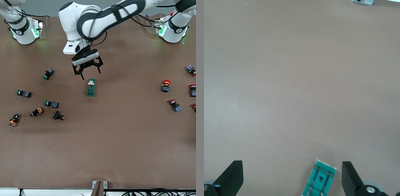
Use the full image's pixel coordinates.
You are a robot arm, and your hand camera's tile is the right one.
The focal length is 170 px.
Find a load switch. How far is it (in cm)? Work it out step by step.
Pixel: (319, 187)
Opposite edges: (306, 184), (327, 192)
Span in the image = √((327 - 306)² + (192 - 184)²) = 22 px
True span ≈ 4.0 cm
Depth = focal length × true span / span in the image = 170 × 4.0 / 22 = 30.9 cm
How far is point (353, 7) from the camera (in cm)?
52.2
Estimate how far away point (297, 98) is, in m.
0.426
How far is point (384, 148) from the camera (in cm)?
36.2
